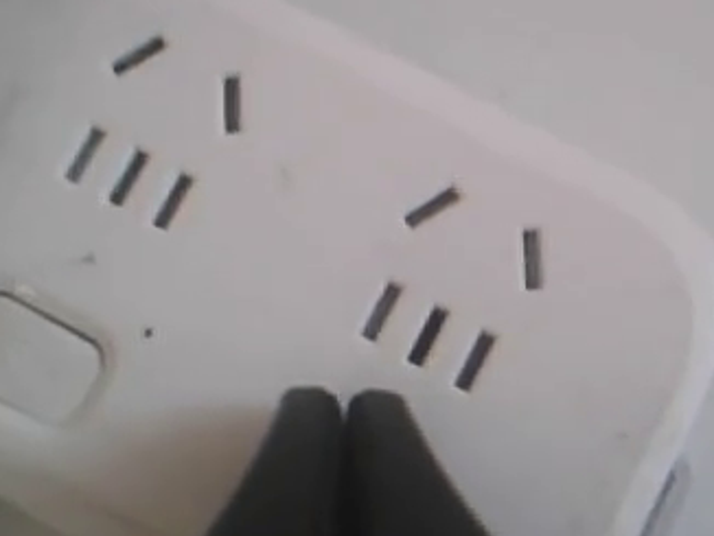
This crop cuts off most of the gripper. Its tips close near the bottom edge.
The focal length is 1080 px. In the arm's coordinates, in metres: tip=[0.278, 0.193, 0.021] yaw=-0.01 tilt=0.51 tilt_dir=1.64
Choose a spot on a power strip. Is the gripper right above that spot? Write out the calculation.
Power strip: pixel (257, 145)
Spot straight below the gripper: (336, 520)
Gap right in the image: about -0.009 m
Gap up in the image: about 0.044 m
Image right, in the arm's axes = (cos(yaw), sin(yaw)) = (cos(-0.01), sin(-0.01)) = (1.000, -0.010)
Image up, in the arm's axes = (-sin(yaw), cos(yaw)) = (0.010, 1.000)
Move = gap right * image right + gap up * image up = -0.009 * (1.000, -0.010) + 0.044 * (0.010, 1.000) = (-0.009, 0.044) m
New position = tip + move = (0.278, 0.193) + (-0.009, 0.044) = (0.269, 0.237) m
Distance to move = sqrt((-0.009)^2 + 0.044^2) = 0.045 m
Lined up (within 0.02 m)? 0.045 >= 0.02, so no
